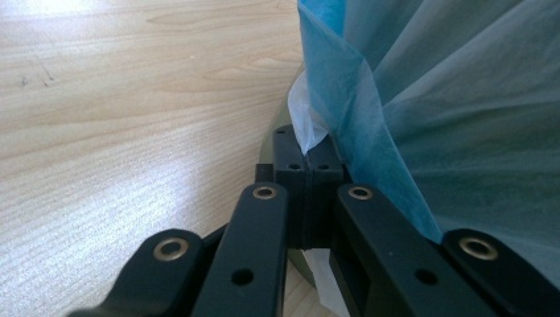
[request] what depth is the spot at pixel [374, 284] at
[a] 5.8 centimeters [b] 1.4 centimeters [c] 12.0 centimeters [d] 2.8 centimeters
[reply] [a] 5.8 centimeters
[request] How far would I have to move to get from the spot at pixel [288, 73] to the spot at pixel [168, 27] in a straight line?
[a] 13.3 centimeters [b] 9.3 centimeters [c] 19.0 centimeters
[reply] [b] 9.3 centimeters
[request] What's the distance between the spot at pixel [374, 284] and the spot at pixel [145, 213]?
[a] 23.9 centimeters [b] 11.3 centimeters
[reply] [b] 11.3 centimeters
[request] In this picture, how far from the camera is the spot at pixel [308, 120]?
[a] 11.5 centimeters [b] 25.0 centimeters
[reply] [a] 11.5 centimeters
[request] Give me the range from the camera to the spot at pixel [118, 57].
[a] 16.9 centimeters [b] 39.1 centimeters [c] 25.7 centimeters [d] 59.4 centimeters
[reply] [a] 16.9 centimeters
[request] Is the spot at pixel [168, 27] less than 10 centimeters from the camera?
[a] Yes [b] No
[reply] [b] No
